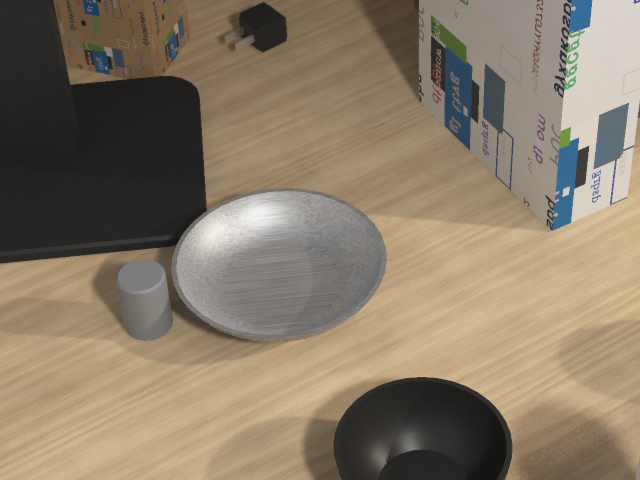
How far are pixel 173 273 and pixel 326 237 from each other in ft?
0.34

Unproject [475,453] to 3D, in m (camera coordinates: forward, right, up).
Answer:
(0.797, 0.083, -0.114)

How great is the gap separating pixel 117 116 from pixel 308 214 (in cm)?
17.4

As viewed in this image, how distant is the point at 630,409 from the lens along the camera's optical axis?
2.723 ft

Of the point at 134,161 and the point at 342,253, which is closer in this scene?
the point at 342,253

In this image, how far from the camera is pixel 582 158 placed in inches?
35.70

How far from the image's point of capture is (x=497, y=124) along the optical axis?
947 millimetres

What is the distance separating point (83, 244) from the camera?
0.93 m

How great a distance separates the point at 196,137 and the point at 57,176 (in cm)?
9.6

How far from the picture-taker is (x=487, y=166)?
0.98 m

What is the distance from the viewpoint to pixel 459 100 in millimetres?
982

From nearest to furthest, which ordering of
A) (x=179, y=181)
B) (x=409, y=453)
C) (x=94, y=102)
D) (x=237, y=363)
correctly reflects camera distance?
(x=409, y=453), (x=237, y=363), (x=179, y=181), (x=94, y=102)

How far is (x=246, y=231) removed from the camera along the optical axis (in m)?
0.93

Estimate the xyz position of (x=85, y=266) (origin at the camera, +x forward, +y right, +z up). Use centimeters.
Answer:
(93.3, -14.6, -1.7)

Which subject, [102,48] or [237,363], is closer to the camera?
[237,363]

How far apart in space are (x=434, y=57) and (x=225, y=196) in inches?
6.56

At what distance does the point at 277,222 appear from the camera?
3.074 ft
